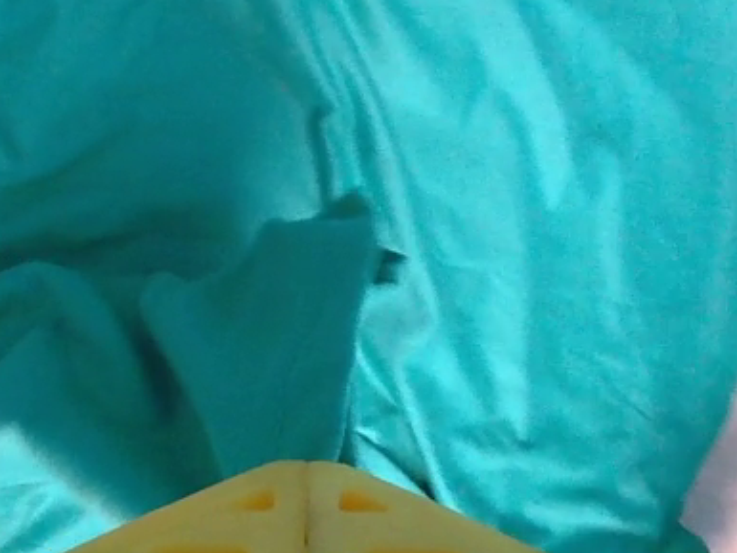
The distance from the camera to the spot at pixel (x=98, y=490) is 18.9 cm.
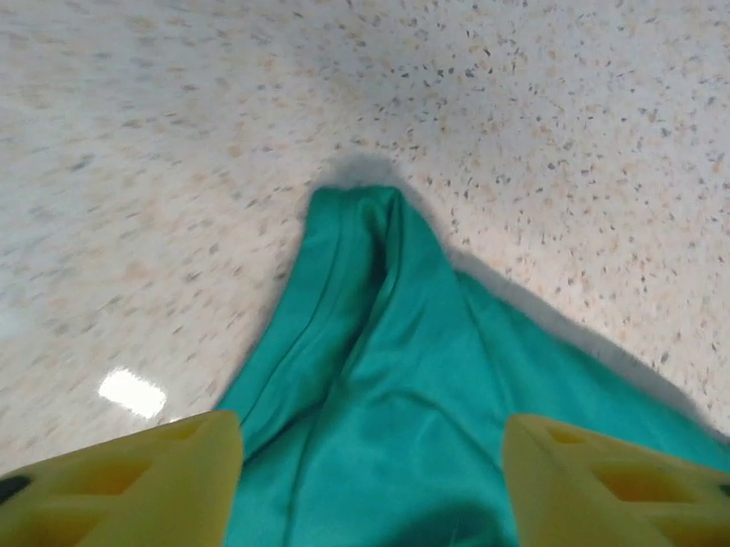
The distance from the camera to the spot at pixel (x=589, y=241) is 19.9 cm.
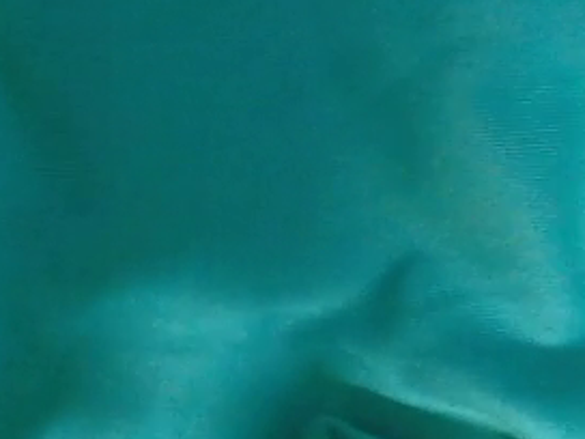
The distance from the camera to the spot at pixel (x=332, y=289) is 11.5 cm.
